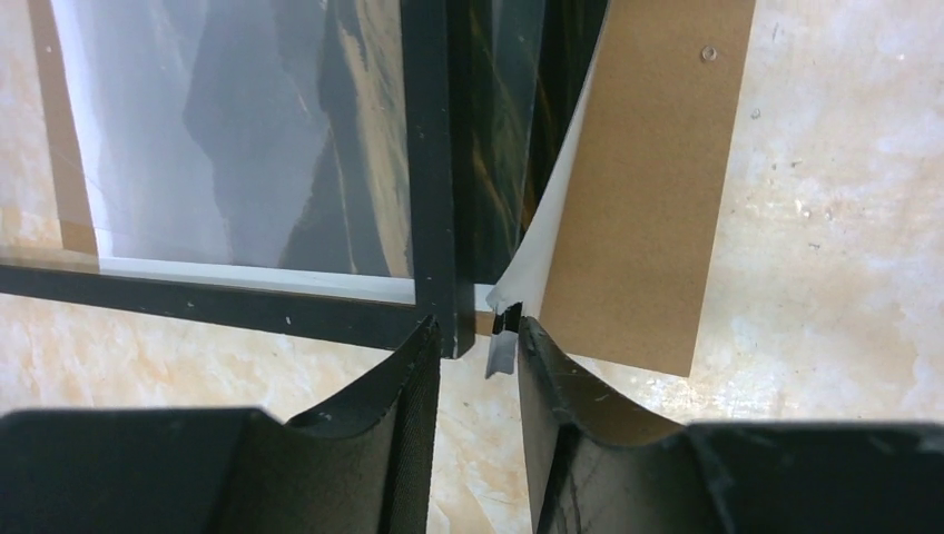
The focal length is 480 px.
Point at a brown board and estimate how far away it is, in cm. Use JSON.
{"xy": [620, 312], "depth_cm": 20.1}
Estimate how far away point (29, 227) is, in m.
0.35
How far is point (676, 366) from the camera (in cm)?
19.8
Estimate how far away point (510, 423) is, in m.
0.24
